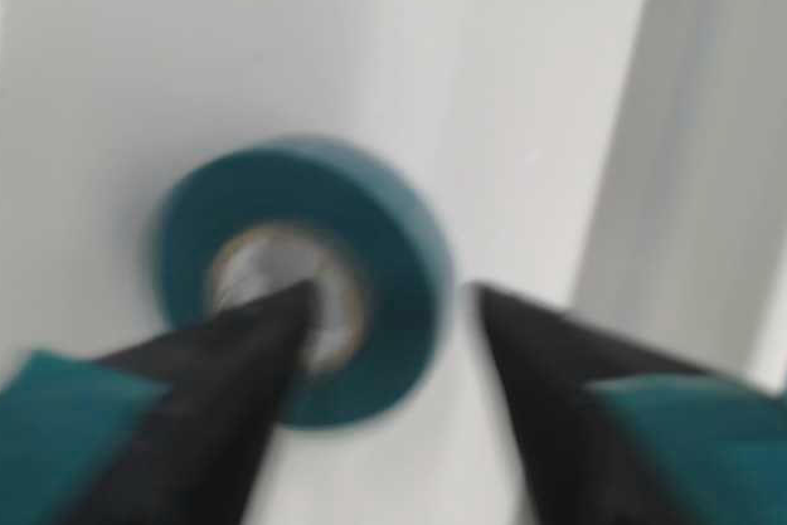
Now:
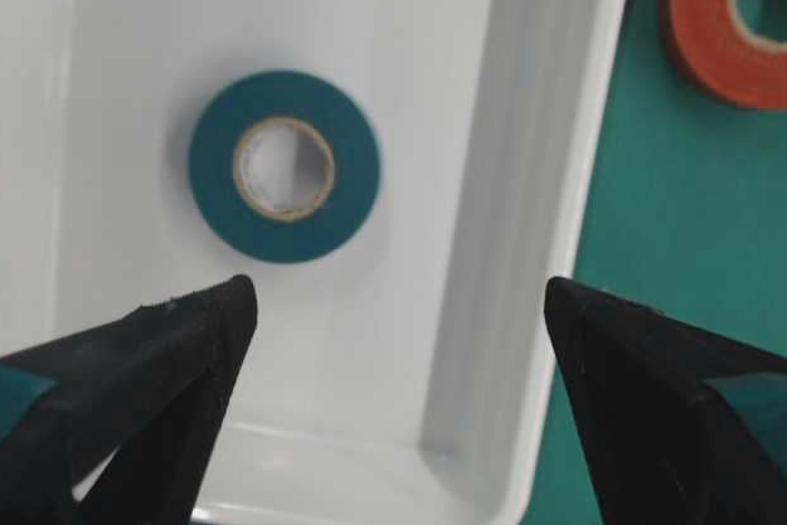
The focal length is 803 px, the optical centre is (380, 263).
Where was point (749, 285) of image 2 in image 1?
out of view
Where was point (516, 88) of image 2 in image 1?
[662, 171]
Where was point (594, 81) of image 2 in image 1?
out of view
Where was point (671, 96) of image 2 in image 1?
out of view
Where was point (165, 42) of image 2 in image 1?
[133, 73]
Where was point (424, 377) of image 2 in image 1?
out of view
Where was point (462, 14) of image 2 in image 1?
[589, 55]
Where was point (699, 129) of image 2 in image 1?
out of view
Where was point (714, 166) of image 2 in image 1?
out of view
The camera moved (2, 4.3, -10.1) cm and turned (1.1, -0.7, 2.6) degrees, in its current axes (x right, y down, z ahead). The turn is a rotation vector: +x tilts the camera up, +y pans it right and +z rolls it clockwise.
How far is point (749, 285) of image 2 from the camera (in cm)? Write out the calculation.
In image 1: out of view, so can't triangulate
Depth ≈ 30.1 cm
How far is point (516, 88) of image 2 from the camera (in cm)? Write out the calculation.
In image 1: (662, 171)
Lens distortion: small
Without the rotation = (662, 171) rotated by (-1.1, 0.7, -2.6) degrees = (668, 173)
Shift in x = 668 - 516 = 152 px
Pixels from centre = 668 - 380 = 288 px
Depth = (focal length × move right - pixels from centre × move ahead) / shift = (803 × 2 - 288 × (-10.1)) / 152 = (1606 - (-2908.8)) / 152 = 4514.8 / 152 = 29.7 cm
